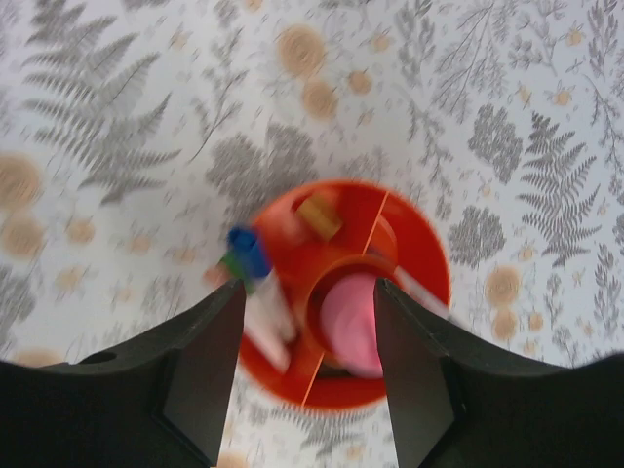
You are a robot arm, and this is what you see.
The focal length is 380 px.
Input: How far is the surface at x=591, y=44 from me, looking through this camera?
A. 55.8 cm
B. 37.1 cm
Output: B.
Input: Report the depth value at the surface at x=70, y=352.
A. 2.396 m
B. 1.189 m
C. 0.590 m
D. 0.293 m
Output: D.
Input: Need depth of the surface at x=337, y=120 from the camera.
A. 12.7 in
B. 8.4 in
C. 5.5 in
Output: A.
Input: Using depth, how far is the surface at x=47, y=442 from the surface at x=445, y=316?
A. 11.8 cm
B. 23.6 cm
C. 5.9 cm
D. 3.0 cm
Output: B.
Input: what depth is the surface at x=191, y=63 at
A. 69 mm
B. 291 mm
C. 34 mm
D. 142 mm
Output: B.
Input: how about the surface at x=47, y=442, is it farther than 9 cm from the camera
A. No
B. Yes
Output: A.
